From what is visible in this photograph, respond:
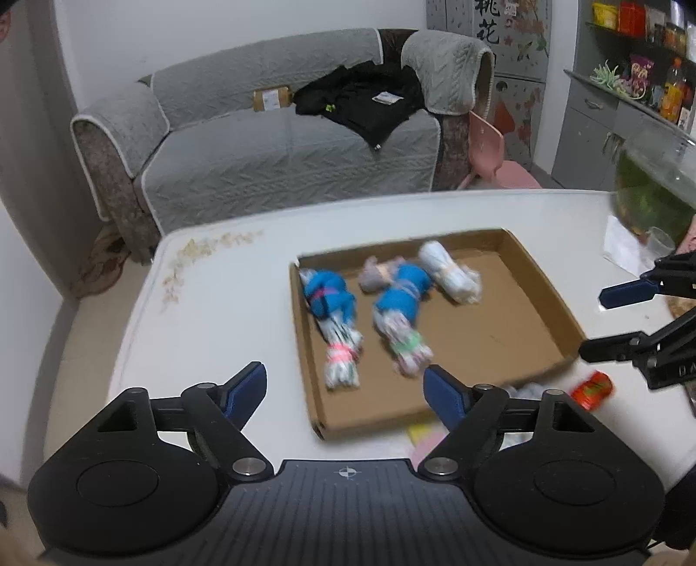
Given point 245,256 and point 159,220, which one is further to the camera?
point 159,220

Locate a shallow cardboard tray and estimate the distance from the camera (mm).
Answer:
(500, 314), 380 mm

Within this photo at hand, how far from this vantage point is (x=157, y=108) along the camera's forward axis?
1036 mm

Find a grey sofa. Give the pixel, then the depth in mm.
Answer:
(261, 144), 973 mm

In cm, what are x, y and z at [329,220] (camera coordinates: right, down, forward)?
(-2.9, -13.4, 52.5)

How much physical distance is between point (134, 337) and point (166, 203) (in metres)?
0.779

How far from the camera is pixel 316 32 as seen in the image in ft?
3.530

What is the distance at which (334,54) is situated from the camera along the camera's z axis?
3.708 feet

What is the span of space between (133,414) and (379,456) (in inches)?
9.94

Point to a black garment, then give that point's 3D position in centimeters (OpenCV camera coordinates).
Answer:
[361, 102], at (5.0, -72.0, 103.3)

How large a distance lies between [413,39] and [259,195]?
36.39 inches

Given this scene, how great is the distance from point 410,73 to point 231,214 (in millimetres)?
881

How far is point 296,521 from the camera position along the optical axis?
47mm

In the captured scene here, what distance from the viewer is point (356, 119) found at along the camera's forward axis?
3.272ft

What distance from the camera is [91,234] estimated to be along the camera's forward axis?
52.25 inches

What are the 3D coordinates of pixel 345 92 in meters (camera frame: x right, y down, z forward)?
(-0.010, -0.825, 1.103)

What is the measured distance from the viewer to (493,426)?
0.247 ft

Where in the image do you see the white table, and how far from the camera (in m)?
[209, 314], 0.409 m

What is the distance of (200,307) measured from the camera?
0.418m

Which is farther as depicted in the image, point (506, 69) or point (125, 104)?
point (506, 69)

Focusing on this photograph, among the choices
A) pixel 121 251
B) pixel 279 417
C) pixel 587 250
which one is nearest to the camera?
pixel 279 417
